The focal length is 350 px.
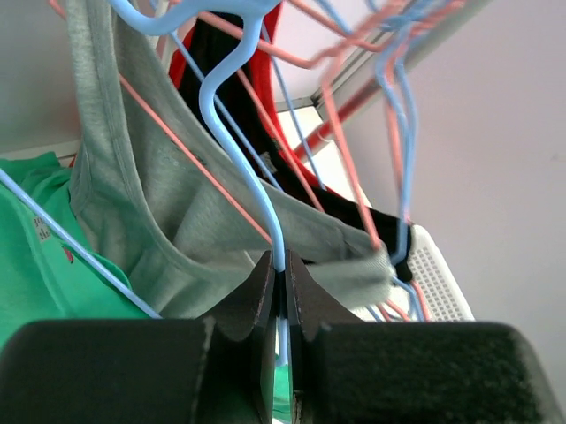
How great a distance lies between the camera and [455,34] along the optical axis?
624 mm

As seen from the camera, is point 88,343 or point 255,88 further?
point 255,88

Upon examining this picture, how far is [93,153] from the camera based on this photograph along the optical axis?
266 millimetres

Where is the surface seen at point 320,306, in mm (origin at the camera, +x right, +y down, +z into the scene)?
(9, 22, 86)

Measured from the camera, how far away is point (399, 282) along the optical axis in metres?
0.251

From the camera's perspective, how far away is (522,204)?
0.639m

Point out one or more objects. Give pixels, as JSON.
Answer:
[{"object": "light blue hanger", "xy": [213, 116]}]

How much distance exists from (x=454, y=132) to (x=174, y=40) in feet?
1.955

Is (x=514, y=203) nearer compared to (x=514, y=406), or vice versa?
(x=514, y=406)

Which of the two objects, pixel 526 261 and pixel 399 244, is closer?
pixel 399 244

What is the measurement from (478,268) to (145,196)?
2.337 feet

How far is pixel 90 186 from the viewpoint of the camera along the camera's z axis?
12.01 inches

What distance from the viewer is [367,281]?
0.738ft

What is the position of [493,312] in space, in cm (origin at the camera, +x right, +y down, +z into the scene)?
(45.2, 20.6, 74.6)

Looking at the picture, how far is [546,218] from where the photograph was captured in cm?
61.9

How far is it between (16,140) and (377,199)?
71.0cm

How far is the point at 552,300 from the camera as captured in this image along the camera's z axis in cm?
65.8

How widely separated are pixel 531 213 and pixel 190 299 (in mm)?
632
